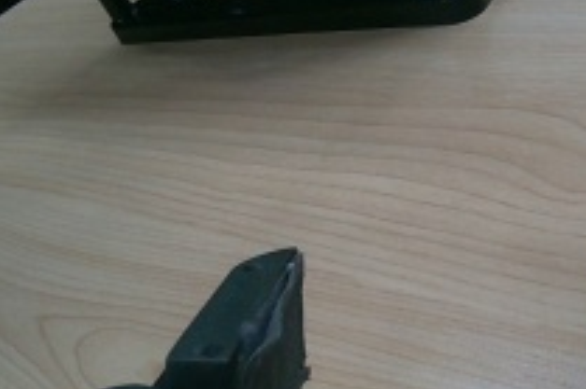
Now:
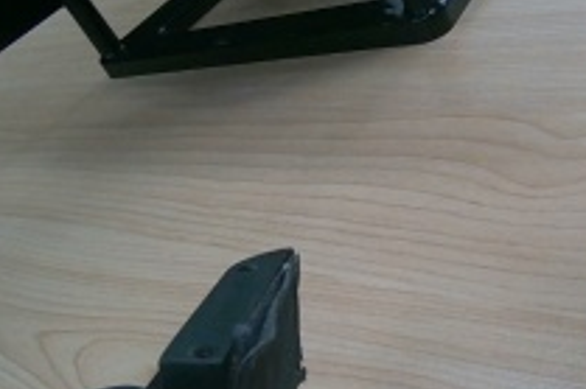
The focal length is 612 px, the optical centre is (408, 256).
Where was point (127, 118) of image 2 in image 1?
[138, 89]
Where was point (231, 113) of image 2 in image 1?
[247, 89]
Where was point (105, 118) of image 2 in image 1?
[114, 87]
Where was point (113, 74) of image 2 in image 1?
[124, 39]
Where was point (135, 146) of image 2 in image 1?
[146, 120]
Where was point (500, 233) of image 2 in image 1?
[535, 241]
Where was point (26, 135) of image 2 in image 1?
[33, 101]
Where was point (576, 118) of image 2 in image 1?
out of view
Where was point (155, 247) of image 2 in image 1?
[163, 231]
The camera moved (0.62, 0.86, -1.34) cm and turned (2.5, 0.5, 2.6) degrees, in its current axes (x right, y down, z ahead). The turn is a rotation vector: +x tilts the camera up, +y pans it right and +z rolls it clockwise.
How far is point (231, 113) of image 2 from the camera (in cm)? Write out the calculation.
In image 1: (247, 89)
Lens distortion: small
With the camera's turn undone = (247, 89) rotated by (-2.5, -0.5, -2.6) degrees = (236, 124)
Disparity in y = 124 - 113 = 11 px
Pixels from centre = 124 - 256 = -132 px
Depth = (focal length × move down - pixels from centre × move ahead) / disparity = (612 × 0.86 - (-132) × (-1.34)) / 11 = (526.32 - 176.88) / 11 = 349.44 / 11 = 31.8 cm
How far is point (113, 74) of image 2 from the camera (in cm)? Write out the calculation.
In image 1: (124, 39)
Lens distortion: small
With the camera's turn undone = (124, 39) rotated by (-2.5, -0.5, -2.6) degrees = (113, 81)
Disparity in y = 81 - 74 = 7 px, too small to triangulate
Depth ≈ 41.5 cm
